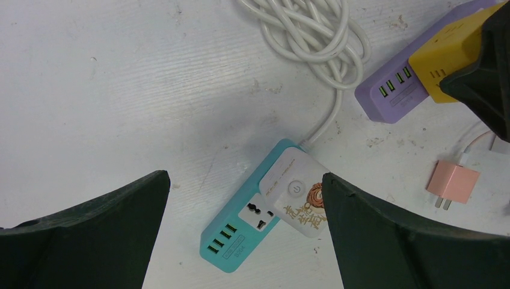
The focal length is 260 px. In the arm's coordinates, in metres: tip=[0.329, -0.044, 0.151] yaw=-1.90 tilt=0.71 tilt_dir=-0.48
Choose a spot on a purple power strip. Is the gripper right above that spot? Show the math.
Purple power strip: at (387, 108)
Going straight down, the gripper lands at: (233, 139)
Gap right in the picture ~ 0.159 m
Gap up in the picture ~ 0.036 m
Picture right, in the arm's axes = (cos(yaw), sin(yaw)) = (cos(-1.90), sin(-1.90)) = (-0.323, -0.946)
Picture up, in the arm's axes = (-sin(yaw), cos(yaw)) = (0.946, -0.323)
Move = gap right * picture right + gap up * picture up = 0.159 * (-0.323, -0.946) + 0.036 * (0.946, -0.323) = (-0.017, -0.162) m
New position = tip + move = (0.329, -0.044) + (-0.017, -0.162) = (0.312, -0.206) m
Length of the move = sqrt((-0.017)**2 + (-0.162)**2) = 0.163 m
Lined up (within 0.02 m)? 0.163 >= 0.02, so no
